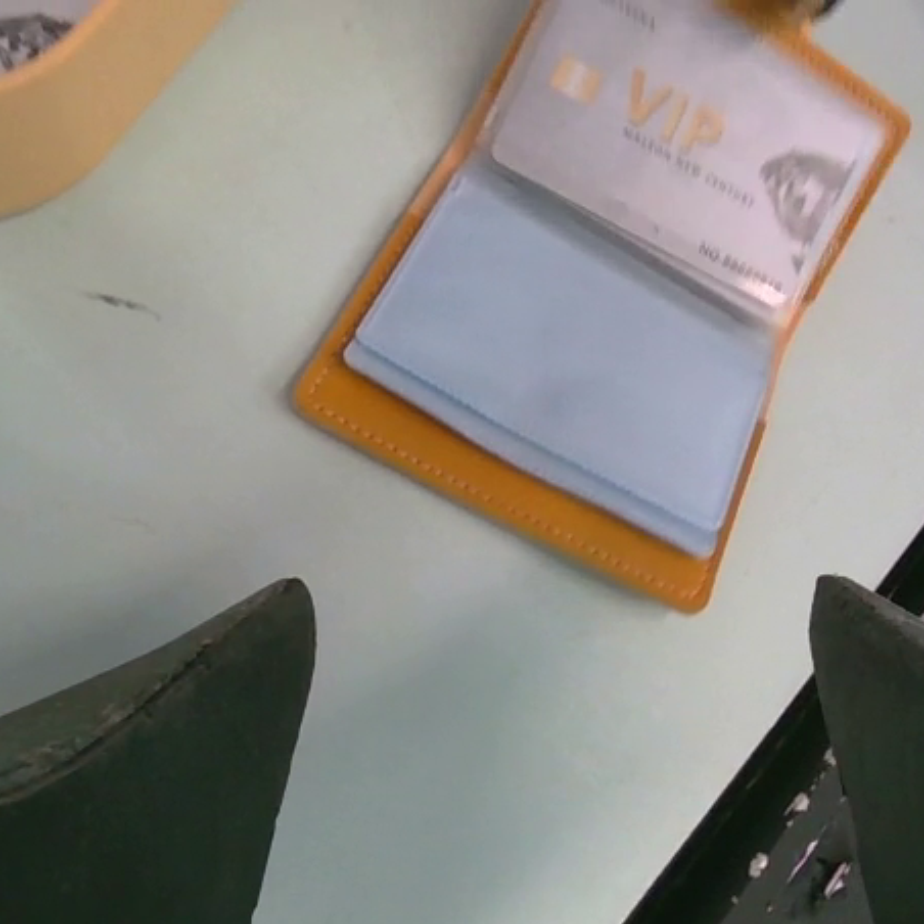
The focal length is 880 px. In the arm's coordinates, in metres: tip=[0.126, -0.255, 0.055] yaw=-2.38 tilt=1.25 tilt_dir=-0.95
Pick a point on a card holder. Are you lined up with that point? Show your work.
Card holder: pixel (532, 368)
Where the gripper would land if lowered straight down: (481, 643)
Gap right in the picture ≈ 0.007 m
Gap up in the picture ≈ 0.062 m
Picture right, in the arm's axes = (cos(yaw), sin(yaw)) = (cos(-2.38), sin(-2.38)) = (-0.724, -0.690)
Picture up, in the arm's axes = (-sin(yaw), cos(yaw)) = (0.690, -0.724)
Move = gap right * picture right + gap up * picture up = 0.007 * (-0.724, -0.690) + 0.062 * (0.690, -0.724) = (0.038, -0.050) m
Goal = tip + move = (0.126, -0.255) + (0.038, -0.050) = (0.164, -0.305) m
Length of the move = sqrt(0.038^2 + (-0.050)^2) = 0.063 m
Lined up (within 0.02 m)? 0.063 >= 0.02, so no
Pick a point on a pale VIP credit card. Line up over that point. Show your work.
Pale VIP credit card: pixel (665, 121)
Where the gripper would land if lowered straight down: (481, 643)
Gap right in the picture ≈ 0.038 m
Gap up in the picture ≈ 0.136 m
Picture right, in the arm's axes = (cos(yaw), sin(yaw)) = (cos(-2.38), sin(-2.38)) = (-0.724, -0.690)
Picture up, in the arm's axes = (-sin(yaw), cos(yaw)) = (0.690, -0.724)
Move = gap right * picture right + gap up * picture up = 0.038 * (-0.724, -0.690) + 0.136 * (0.690, -0.724) = (0.066, -0.125) m
Goal = tip + move = (0.126, -0.255) + (0.066, -0.125) = (0.192, -0.380) m
Length of the move = sqrt(0.066^2 + (-0.125)^2) = 0.141 m
Lined up before moving (within 0.02 m)? 0.141 >= 0.02, so no
